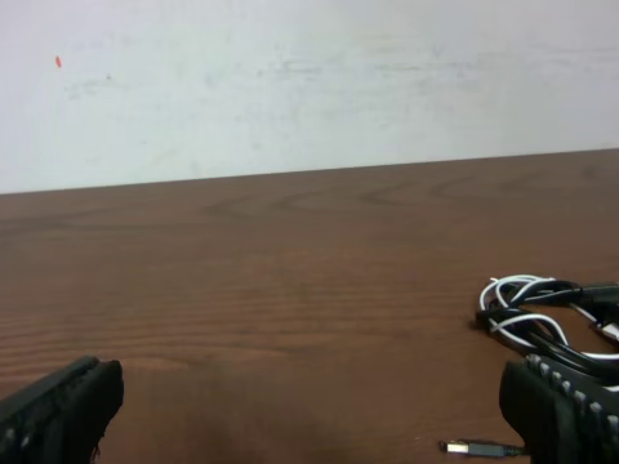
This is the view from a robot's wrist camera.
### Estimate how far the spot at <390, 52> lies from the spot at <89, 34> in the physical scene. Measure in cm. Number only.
37

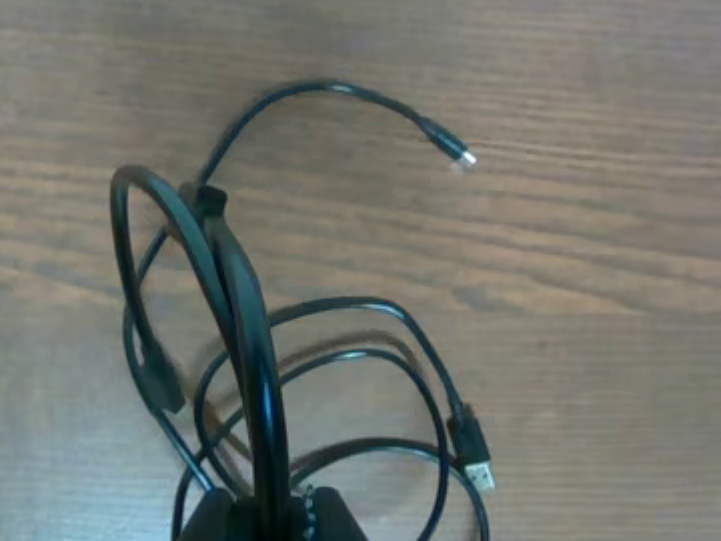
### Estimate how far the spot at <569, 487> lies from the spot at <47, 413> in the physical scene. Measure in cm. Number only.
26

